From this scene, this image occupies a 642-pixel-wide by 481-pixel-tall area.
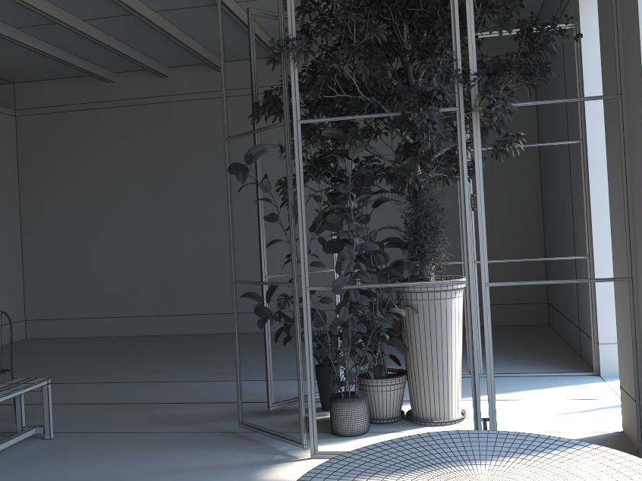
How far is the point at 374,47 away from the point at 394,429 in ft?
9.28

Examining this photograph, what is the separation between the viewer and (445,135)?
4308mm

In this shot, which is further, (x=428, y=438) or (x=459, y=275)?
(x=459, y=275)

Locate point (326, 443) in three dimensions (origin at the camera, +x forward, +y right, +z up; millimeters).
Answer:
(4835, 42, -1447)

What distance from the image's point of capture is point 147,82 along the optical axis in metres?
11.0

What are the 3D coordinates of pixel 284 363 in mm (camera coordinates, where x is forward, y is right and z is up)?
(7984, -433, -1444)

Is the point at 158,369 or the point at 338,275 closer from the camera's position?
the point at 338,275

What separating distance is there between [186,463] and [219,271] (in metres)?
6.34

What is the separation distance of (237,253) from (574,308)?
527 cm

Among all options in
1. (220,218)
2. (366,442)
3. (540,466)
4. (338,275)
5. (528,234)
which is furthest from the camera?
(220,218)

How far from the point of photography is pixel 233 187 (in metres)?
10.7

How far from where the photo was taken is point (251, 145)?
10.6 m

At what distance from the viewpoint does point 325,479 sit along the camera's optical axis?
3107 mm

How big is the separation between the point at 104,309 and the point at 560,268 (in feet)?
23.6

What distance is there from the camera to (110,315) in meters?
11.2

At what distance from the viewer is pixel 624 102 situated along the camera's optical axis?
13.4ft

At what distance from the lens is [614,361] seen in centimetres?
634

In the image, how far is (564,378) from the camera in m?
6.39

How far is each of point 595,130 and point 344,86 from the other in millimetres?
2657

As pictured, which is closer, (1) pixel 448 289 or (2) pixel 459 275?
(1) pixel 448 289

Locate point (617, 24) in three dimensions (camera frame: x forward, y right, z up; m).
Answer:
(4.09, 1.83, 1.33)

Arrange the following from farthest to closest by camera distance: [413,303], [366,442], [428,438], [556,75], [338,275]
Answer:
[556,75] > [338,275] > [413,303] > [366,442] > [428,438]

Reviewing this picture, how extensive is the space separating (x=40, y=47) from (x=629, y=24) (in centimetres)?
775
